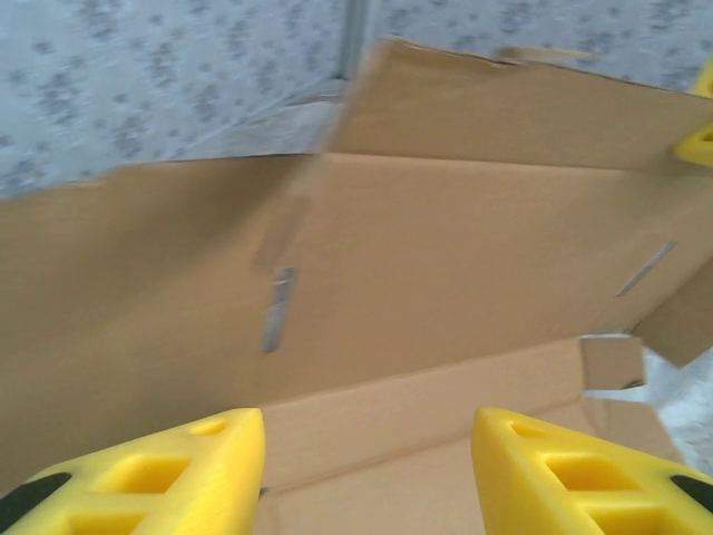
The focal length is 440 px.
> Along the optical axis, what's the offset from point [138, 368] to point [211, 394] (millimeters)?
By about 40 mm.
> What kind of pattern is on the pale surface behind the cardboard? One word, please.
Floral
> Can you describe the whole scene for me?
Two yellow gripper fingers reach in from the bottom of the view toward open, folded brown cardboard with strips of tape on it. Behind the cardboard is a pale surface with a bluish-grey pattern, and part of another yellow object shows at the right edge. The picture is a little blurry.
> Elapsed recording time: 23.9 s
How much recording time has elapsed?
The elapsed recording time is 23.9 seconds.
> How far is point [443, 501] from where the picture was taken (millimeters)?
About 276 mm from the camera.
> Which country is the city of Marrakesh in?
Morocco
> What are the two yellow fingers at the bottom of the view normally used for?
Gripping and picking up objects
> Please report the distance between the lens and the cardboard @ [446, 256]. Use millimeters.
Its depth is about 209 mm.
> For point [19, 365] and point [505, 427], how much farther from the camera is the first (millimeters)?
Approximately 69 mm.
